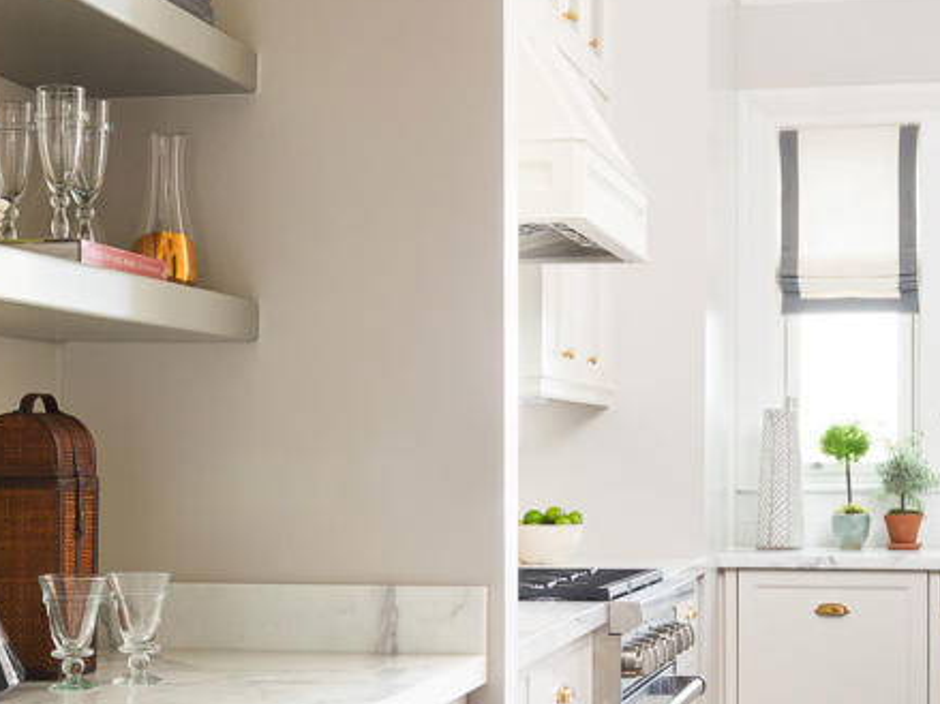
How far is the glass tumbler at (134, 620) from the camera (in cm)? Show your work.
Edges: (138, 572), (141, 683)
True span ~ 13.4 cm
Apparent span = sqrt((141 - 138)**2 + (683 - 572)**2) = 111 px
Focal length ~ 1940 px
Distance = focal length * true span / apparent span = 1940 * 13.4 / 111 = 234.2 cm
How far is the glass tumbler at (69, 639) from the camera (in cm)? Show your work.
Edges: (73, 574), (73, 690)
True span ~ 13.6 cm
Apparent span = 690 - 574 = 116 px
Distance = focal length * true span / apparent span = 1940 * 13.6 / 116 = 227.4 cm
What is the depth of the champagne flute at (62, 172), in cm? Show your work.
Edges: (62, 86), (56, 239)
True span ~ 18.8 cm
Apparent span = sqrt((62 - 56)**2 + (239 - 86)**2) = 153 px
Distance = focal length * true span / apparent span = 1940 * 18.8 / 153 = 238.4 cm
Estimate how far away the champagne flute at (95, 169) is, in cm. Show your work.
Edges: (99, 99), (84, 239)
True span ~ 17.6 cm
Apparent span = sqrt((99 - 84)**2 + (239 - 99)**2) = 141 px
Distance = focal length * true span / apparent span = 1940 * 17.6 / 141 = 242.2 cm
